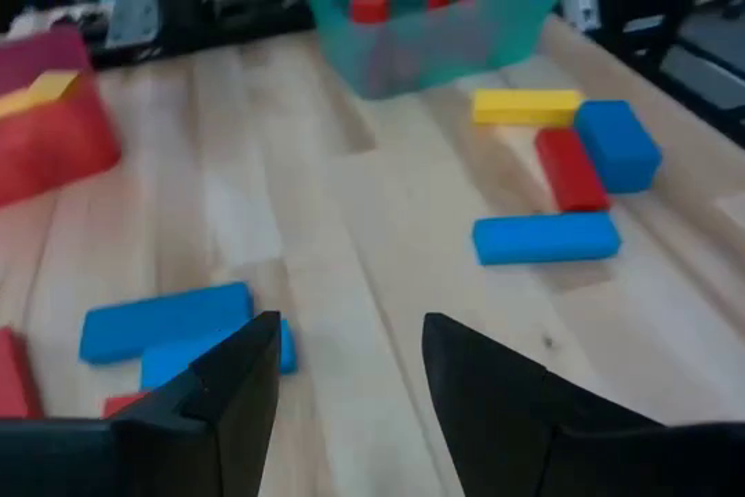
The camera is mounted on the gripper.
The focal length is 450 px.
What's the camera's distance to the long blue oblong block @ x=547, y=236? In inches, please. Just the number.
10
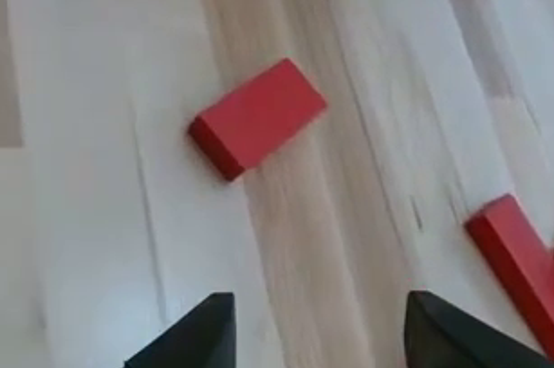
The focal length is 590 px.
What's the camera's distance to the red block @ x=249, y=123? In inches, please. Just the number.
10
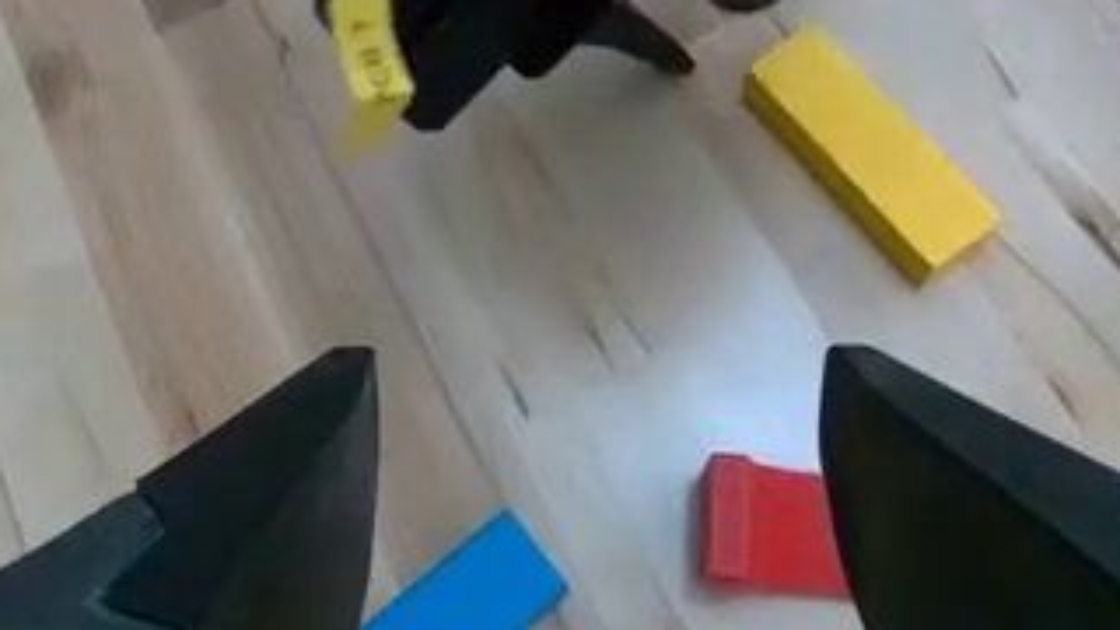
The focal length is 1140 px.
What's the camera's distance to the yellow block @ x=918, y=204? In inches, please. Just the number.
12
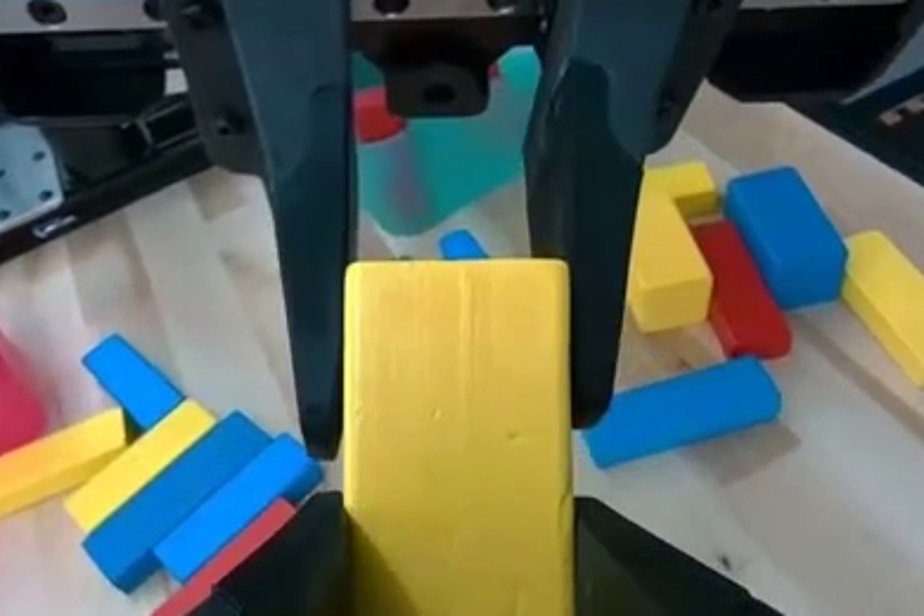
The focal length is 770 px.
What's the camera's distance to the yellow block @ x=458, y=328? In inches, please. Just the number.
4
